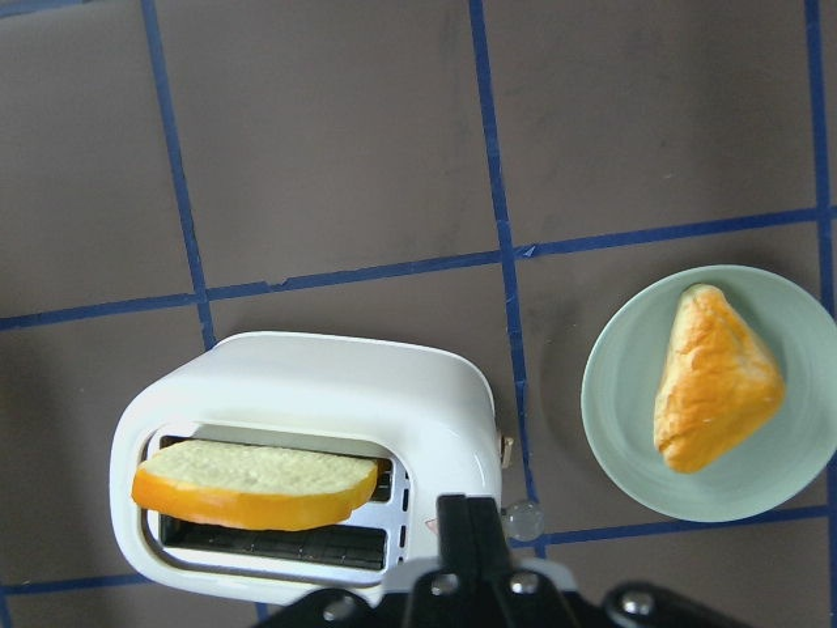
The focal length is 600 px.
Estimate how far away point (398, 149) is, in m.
0.461
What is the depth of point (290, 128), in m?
0.462
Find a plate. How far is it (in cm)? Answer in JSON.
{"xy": [615, 394], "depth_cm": 47.5}
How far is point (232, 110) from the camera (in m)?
0.462
